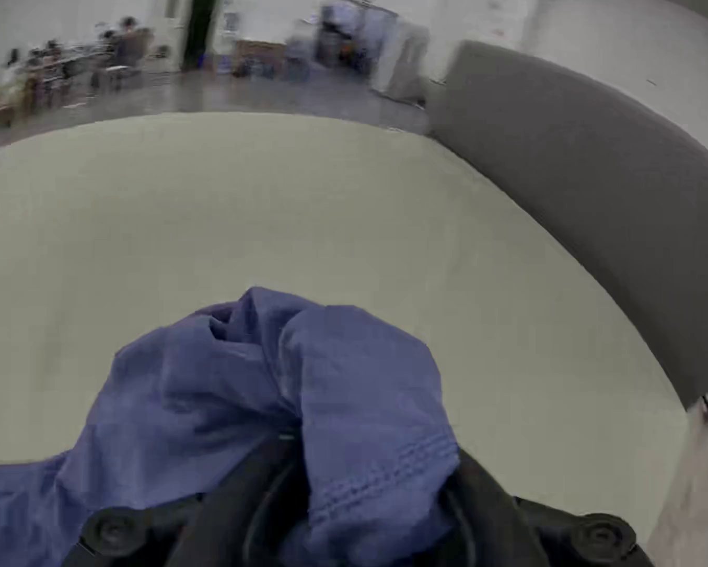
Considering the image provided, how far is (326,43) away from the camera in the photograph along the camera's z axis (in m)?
5.58

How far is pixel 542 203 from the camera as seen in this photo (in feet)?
2.55

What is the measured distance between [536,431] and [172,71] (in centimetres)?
714.0

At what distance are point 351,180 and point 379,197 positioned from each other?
0.257 feet

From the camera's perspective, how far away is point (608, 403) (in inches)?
13.45

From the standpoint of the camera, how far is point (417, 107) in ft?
19.56

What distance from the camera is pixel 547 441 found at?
0.28m

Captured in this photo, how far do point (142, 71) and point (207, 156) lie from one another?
6.17 meters

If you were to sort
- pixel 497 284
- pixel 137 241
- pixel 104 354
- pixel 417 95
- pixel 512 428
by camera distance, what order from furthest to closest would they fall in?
pixel 417 95 → pixel 497 284 → pixel 137 241 → pixel 512 428 → pixel 104 354

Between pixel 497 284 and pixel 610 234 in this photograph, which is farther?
pixel 610 234

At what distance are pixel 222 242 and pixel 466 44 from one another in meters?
1.25

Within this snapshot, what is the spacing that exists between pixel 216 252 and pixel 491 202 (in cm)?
74.4

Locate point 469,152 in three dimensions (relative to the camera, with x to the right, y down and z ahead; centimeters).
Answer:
(44.0, -50.5, 101.9)

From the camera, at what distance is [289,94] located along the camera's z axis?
398.7cm

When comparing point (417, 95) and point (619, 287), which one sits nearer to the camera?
point (619, 287)

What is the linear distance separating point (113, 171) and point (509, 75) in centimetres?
119.5

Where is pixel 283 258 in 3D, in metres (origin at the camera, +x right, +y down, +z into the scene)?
(-0.096, -0.035, 0.394)

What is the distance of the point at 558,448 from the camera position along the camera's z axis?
27.3cm

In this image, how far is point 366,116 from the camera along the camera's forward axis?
3840mm

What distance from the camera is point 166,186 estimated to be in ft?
1.49

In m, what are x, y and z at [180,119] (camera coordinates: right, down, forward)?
(-0.543, -0.513, 0.736)

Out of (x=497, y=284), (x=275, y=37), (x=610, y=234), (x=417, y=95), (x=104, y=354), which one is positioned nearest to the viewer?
(x=104, y=354)
